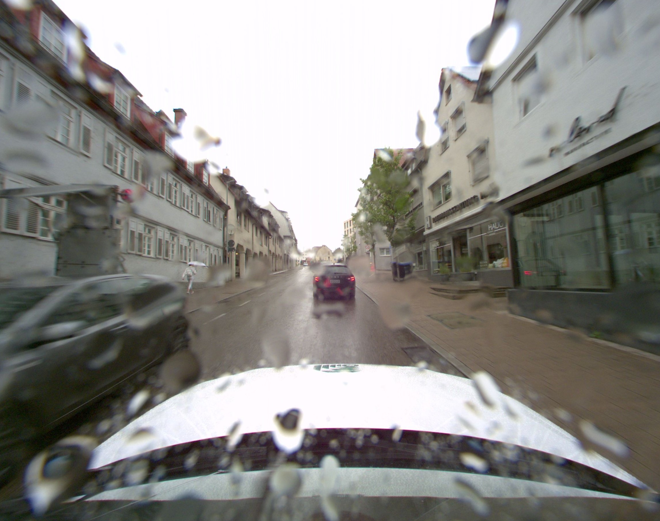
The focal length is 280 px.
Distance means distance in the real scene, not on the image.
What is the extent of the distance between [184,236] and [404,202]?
44.0 ft

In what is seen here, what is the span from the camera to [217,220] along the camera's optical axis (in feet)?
69.5

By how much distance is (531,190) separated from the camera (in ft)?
18.4

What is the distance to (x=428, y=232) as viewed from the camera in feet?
56.6

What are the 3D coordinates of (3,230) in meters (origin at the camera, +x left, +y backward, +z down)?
(7.84, -6.77, -0.71)

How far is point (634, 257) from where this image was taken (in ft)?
48.2

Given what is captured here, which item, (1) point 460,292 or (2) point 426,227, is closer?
(1) point 460,292

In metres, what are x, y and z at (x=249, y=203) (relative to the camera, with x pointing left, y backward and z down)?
(9.68, -33.78, -6.86)

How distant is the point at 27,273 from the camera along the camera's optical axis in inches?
290

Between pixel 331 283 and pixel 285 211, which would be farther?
pixel 285 211

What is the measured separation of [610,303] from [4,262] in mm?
12546

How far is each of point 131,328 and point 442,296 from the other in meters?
9.94

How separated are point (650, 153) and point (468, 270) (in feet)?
30.5

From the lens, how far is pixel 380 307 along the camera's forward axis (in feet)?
30.0

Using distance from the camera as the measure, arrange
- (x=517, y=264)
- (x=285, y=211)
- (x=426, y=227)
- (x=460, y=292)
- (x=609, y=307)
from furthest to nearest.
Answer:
(x=285, y=211), (x=426, y=227), (x=460, y=292), (x=517, y=264), (x=609, y=307)

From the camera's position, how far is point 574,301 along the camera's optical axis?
5.04 m

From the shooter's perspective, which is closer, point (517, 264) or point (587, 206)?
point (517, 264)

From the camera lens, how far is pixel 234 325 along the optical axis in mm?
7092

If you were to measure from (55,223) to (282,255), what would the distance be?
5256 cm

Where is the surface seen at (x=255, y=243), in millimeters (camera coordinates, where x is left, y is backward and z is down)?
(9074, -34346, -2138)

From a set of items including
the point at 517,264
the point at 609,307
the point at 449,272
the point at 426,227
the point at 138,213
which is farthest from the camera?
the point at 426,227

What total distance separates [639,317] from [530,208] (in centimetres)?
300

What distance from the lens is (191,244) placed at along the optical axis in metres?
17.0
